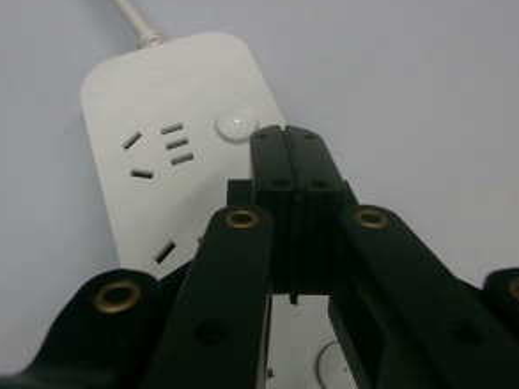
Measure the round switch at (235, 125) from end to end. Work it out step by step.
Real span ~ 1.5 cm
Endpoints: (216, 125), (257, 125)
Span in pixels = 257 - 216 = 41 px
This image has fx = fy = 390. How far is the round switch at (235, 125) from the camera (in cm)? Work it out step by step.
Depth = focal length * real span / span in pixels = 390 * 1.5 / 41 = 14.3 cm
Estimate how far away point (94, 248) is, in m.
0.150
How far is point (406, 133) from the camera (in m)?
0.174
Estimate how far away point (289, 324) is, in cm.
11.4
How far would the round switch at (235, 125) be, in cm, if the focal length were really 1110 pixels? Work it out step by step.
Depth = focal length * real span / span in pixels = 1110 * 1.5 / 41 = 40.6 cm
